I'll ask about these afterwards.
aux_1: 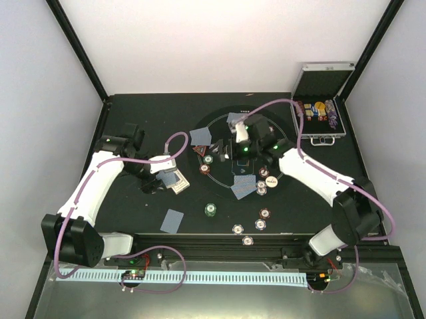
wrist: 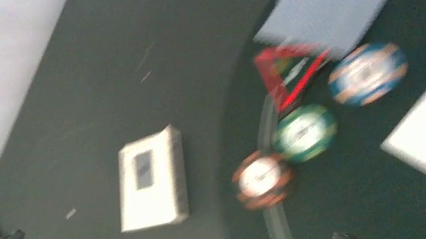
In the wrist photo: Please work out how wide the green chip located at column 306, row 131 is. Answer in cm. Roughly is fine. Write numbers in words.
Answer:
five centimetres
